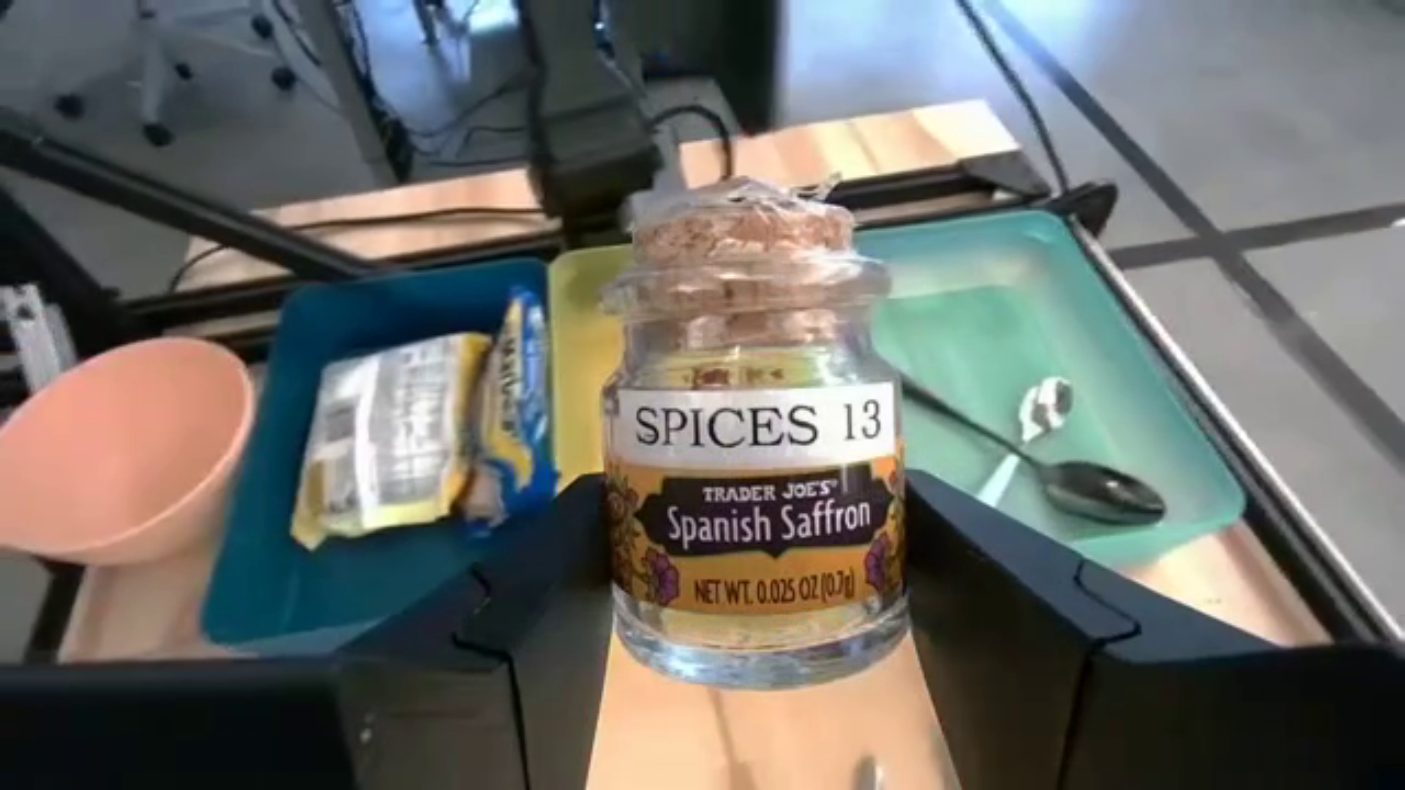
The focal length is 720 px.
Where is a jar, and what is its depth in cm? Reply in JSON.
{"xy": [754, 446], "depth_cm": 8.2}
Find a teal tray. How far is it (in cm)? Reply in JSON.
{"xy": [1002, 317], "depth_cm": 54.6}
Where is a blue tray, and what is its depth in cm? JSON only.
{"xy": [295, 600], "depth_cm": 42.8}
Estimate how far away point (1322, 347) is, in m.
1.60
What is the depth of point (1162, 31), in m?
2.44
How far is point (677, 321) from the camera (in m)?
0.09
